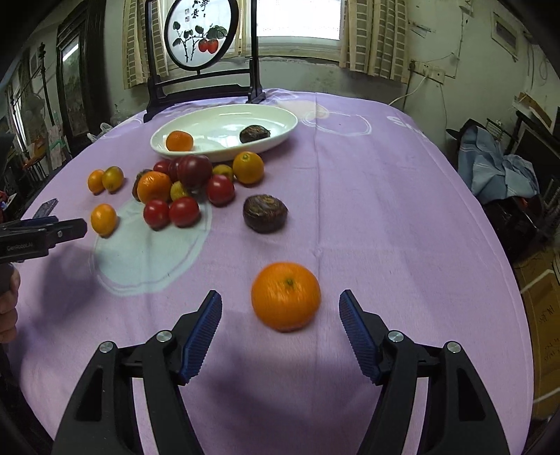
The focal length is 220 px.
What distance is pixel (x=349, y=223) from the camera at? (in m) Digits only.
=> 0.207
Give the depth of pixel (x=380, y=363) relative to the camera. (in m) Digits only.
=> 0.062
How far is pixel (x=188, y=364) located from pixel (x=193, y=223)? (in m) Digits only.
=> 0.167
Estimate the real-world distance between pixel (x=349, y=223) and pixel (x=327, y=401). (in m) Digits only.
=> 0.161
Tell me the distance from the viewpoint to pixel (x=301, y=166). (in m) Digits only.
=> 0.280
